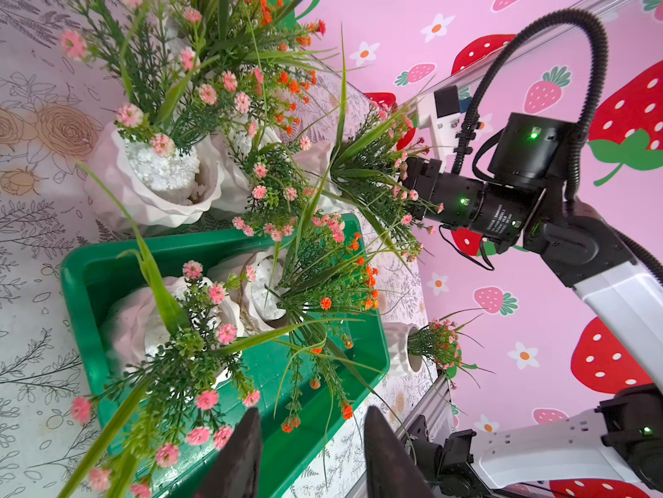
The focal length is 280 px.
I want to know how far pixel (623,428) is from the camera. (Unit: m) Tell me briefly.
0.352 m.

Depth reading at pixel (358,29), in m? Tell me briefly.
Roughly 0.538 m from the viewpoint.

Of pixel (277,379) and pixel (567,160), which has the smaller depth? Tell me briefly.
Pretty sure it's pixel (567,160).

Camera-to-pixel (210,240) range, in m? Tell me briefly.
Close to 0.256 m.

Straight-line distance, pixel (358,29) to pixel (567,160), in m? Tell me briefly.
It's about 0.447 m.

